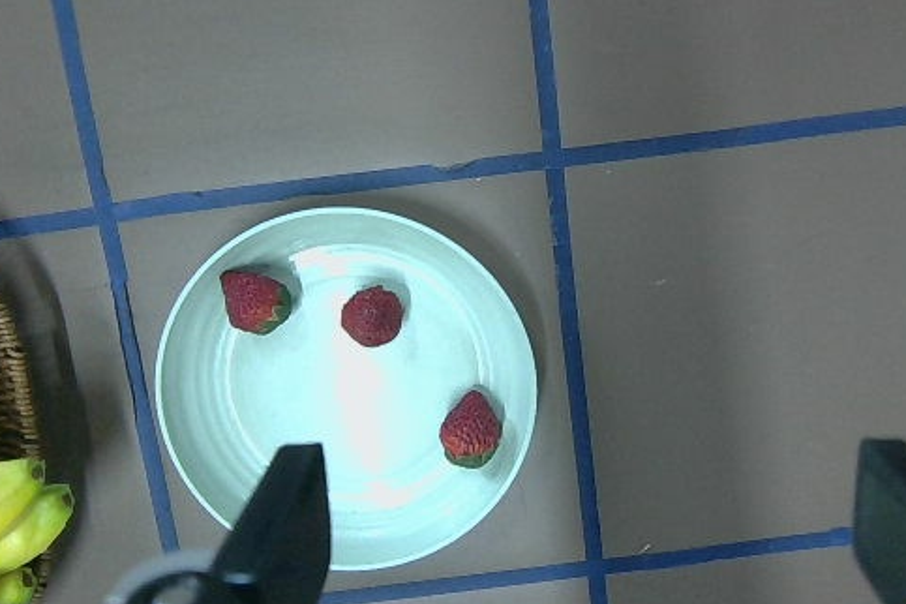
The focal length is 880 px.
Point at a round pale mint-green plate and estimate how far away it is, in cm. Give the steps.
Pixel: (242, 394)
Edges: (171, 315), (524, 453)
Size in the image = √((524 - 171)² + (453 - 315)²) = 379 px
Actual size ≈ 19.7 cm
Distance from the camera = focal length × actual size / size in the image = 880 × 19.7 / 379 = 45.7 cm
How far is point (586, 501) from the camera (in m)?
0.498
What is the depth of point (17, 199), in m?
0.461
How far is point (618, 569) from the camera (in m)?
0.506
